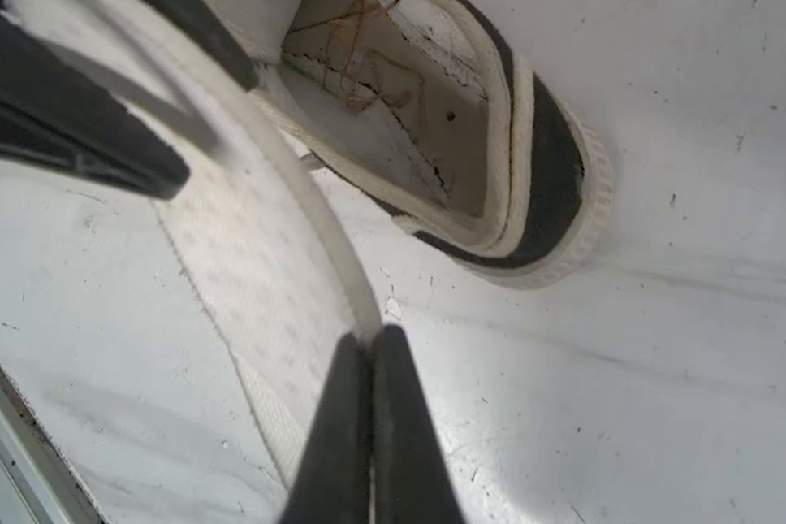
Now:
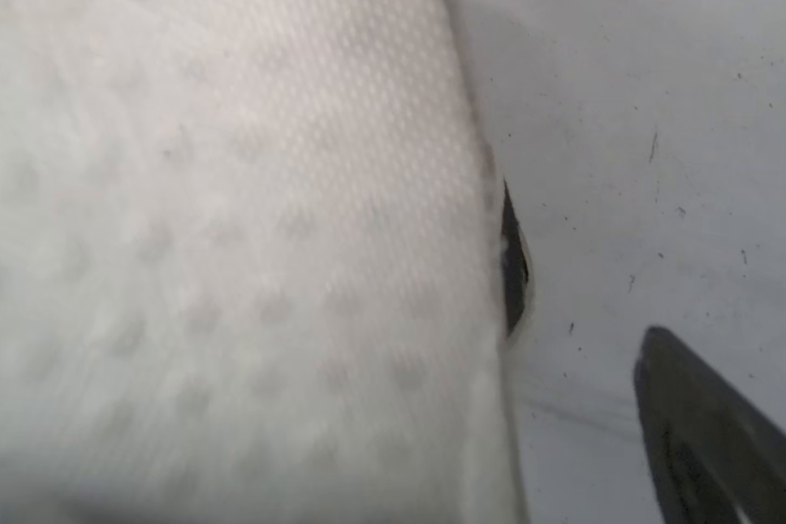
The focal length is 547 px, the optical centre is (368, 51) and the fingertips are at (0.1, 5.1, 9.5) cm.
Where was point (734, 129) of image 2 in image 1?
out of view
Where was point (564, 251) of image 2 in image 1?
[655, 127]
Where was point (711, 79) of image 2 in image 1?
out of view
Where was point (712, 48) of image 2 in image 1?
out of view
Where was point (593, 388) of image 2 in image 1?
[702, 253]
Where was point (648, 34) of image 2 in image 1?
out of view
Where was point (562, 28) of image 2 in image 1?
out of view
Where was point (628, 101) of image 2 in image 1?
out of view
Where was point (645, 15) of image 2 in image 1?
out of view
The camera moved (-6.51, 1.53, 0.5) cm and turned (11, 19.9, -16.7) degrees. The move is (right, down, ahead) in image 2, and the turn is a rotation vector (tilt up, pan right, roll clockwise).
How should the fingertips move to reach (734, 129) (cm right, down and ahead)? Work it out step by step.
Same point in image 1: out of view, so can't triangulate
Estimated depth ≈ 25.9 cm
Right of the camera ≈ 17.4 cm
Down from the camera ≈ 3.5 cm
Offset = (right, down, depth) - fingertips = (17.4, 3.5, 25.9) - (0.1, 5.1, 9.5) = (17.3, -1.6, 16.4) cm
Between the fingers? no
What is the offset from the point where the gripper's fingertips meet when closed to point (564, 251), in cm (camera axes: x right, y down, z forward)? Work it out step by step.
Same point in image 1: (655, 127)
Lens distortion: small
Without the rotation = (655, 127) rotated by (-11, -19.9, 16.7) degrees = (408, 274)
Parallax in x = 408 - 564 = -156 px
Pixels from centre = 408 - 368 = 40 px
Depth = (focal length × move right - pixels from centre × move ahead) / parallax = (547 × (-6.51) - 40 × 0.5) / (-156) = (-3560.97 - 20) / (-156) = -3580.97 / (-156) = 23.0 cm
Right of the camera ≈ 8.2 cm
Down from the camera ≈ 7.8 cm
Offset = (right, down, depth) - fingertips = (8.2, 7.8, 23.0) - (0.1, 5.1, 9.5) = (8.1, 2.7, 13.5) cm
Between the fingers? no
